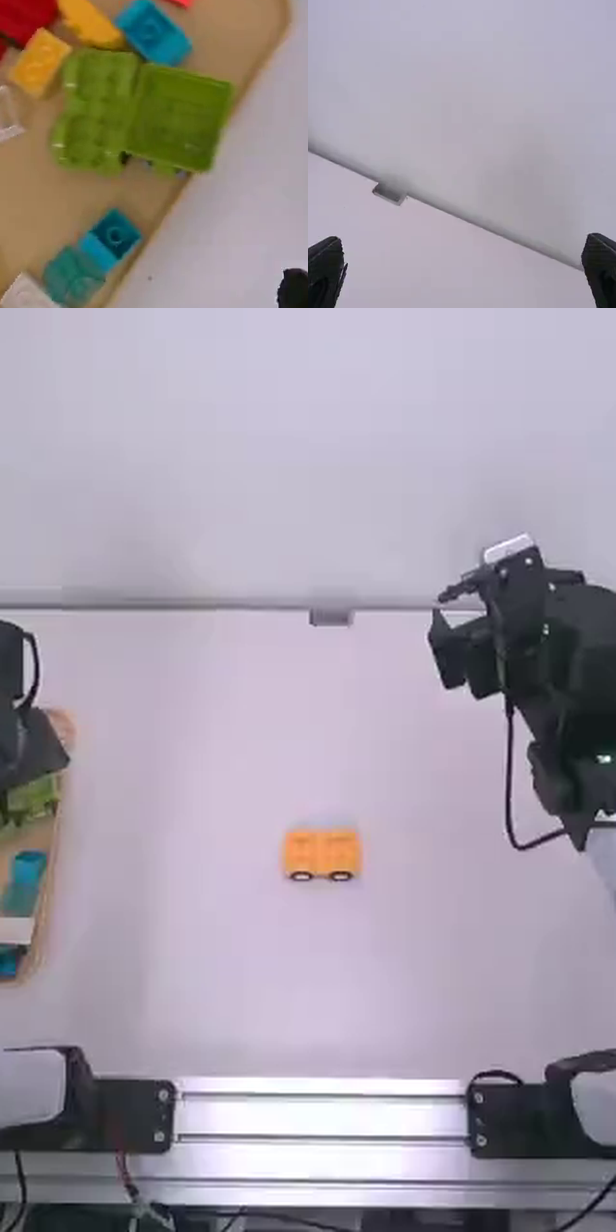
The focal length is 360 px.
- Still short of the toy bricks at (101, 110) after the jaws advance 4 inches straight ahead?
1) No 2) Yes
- 2
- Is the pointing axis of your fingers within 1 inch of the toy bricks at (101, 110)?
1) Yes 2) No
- 1
